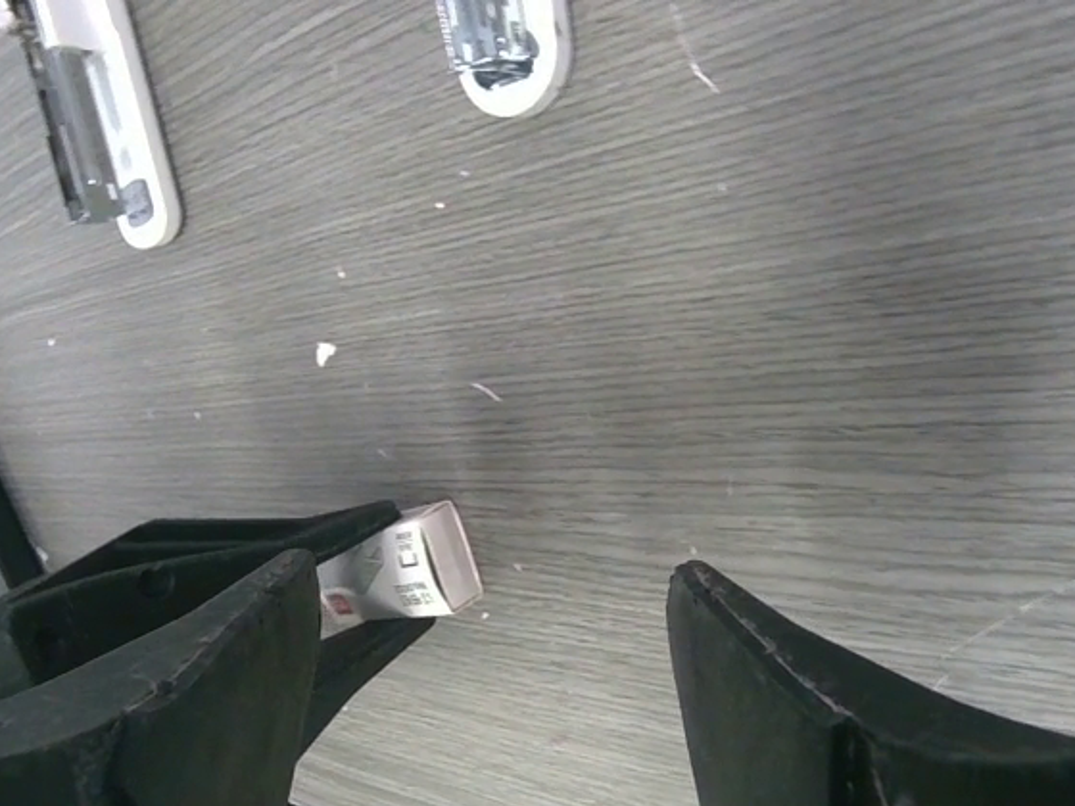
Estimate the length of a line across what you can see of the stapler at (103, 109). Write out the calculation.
Physical size ~ 3.5 cm
Opposite edges: (48, 132), (151, 91)
Size in the image = sqrt((151 - 48)**2 + (132 - 91)**2) = 111 px
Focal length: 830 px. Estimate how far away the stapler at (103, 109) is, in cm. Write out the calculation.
Depth = focal length * physical size / size in the image = 830 * 3.5 / 111 = 26.2 cm
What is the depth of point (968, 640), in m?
0.169
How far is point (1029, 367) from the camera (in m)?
0.149
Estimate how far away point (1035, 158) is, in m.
0.140
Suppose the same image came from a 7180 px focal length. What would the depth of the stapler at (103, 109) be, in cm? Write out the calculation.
Depth = focal length * physical size / size in the image = 7180 * 3.5 / 111 = 226.4 cm
